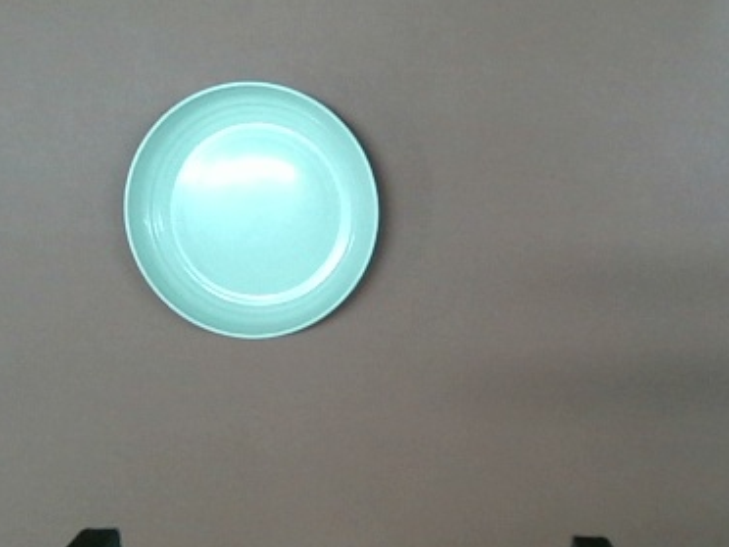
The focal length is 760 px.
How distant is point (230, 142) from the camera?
615 mm

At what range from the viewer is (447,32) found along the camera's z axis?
602 millimetres

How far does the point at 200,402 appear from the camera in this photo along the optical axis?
0.644 m

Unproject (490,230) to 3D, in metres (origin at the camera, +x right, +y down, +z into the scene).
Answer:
(0.103, -0.035, 0.616)

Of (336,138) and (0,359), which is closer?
(336,138)

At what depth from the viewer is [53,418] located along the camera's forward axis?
652 mm

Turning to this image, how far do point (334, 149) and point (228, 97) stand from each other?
91 millimetres

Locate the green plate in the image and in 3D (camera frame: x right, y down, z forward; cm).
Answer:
(253, 210), at (-8.9, -5.1, 62.0)

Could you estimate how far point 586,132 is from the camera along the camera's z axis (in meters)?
0.604

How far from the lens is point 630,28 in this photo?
1.948 ft

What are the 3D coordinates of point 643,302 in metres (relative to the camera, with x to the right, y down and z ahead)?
(0.230, 0.024, 0.616)

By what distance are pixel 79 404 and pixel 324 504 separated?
0.736 ft

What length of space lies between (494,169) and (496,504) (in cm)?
28.2

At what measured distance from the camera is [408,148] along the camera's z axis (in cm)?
61.2

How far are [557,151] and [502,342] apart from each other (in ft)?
0.527

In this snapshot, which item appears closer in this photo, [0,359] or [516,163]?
[516,163]

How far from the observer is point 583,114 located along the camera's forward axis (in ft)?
1.977
